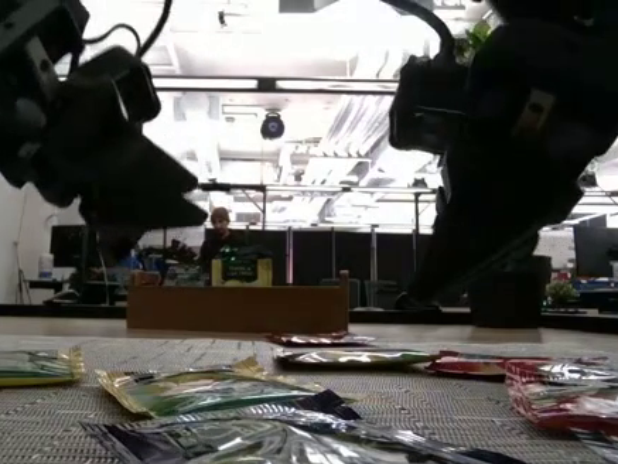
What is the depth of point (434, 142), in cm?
29.0
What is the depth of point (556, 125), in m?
0.230
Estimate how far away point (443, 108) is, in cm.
26.1
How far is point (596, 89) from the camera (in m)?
0.166
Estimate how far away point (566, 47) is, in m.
0.173
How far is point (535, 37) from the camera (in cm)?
17.8
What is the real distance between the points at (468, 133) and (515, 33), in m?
0.095
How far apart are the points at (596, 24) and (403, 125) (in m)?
0.107
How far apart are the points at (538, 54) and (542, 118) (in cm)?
3.4
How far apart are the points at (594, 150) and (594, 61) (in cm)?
7.4
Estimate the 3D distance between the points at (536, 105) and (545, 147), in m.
0.043
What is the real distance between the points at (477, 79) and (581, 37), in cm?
3.7
